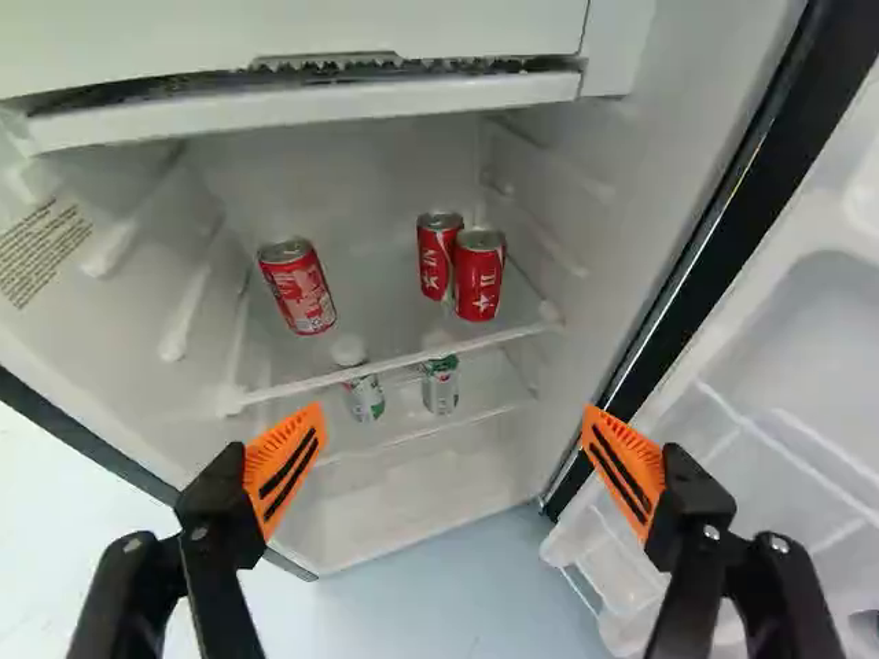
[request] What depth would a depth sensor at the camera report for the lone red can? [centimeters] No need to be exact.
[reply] around 35 cm
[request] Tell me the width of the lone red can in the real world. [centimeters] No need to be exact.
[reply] around 6 cm
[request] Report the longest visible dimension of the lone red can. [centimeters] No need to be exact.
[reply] around 11 cm
